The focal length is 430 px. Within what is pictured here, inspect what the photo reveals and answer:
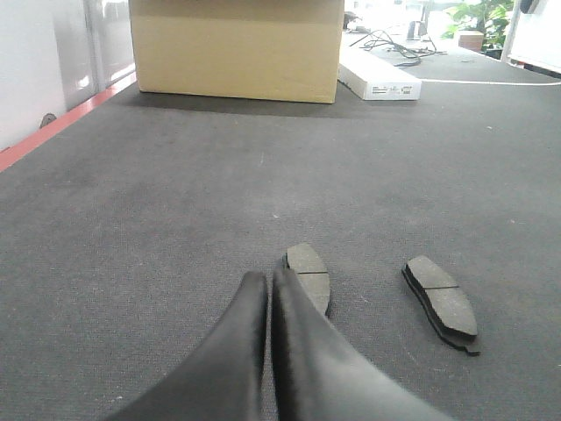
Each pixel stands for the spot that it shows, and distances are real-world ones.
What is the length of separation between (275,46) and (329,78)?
0.456ft

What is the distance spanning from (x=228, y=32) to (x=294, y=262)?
2.265 ft

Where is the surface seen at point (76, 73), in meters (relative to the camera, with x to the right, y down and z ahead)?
(-0.424, -0.262, 0.961)

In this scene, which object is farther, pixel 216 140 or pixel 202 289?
pixel 216 140

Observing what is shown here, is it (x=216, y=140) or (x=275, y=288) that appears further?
(x=216, y=140)

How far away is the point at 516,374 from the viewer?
0.31 meters

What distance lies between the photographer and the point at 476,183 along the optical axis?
60.9 centimetres

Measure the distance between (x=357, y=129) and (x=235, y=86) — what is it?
0.32m

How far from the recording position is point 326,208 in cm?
52.7

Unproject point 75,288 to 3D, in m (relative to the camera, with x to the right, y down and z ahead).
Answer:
(-0.169, 0.085, 0.380)

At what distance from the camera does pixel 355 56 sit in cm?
132.9

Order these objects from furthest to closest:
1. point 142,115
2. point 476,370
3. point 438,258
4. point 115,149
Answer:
1. point 142,115
2. point 115,149
3. point 438,258
4. point 476,370

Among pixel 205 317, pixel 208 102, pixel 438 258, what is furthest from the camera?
pixel 208 102

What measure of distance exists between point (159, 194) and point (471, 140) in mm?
569

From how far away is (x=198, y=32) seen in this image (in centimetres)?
94.4

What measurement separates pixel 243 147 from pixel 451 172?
0.33 meters

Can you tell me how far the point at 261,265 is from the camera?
41.4 centimetres

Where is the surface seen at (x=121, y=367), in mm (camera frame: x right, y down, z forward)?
(-104, 123, 307)

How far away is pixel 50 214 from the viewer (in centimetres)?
49.5

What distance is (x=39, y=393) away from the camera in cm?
28.7

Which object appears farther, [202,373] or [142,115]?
[142,115]

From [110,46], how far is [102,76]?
0.09 metres

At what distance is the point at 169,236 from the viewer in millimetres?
458
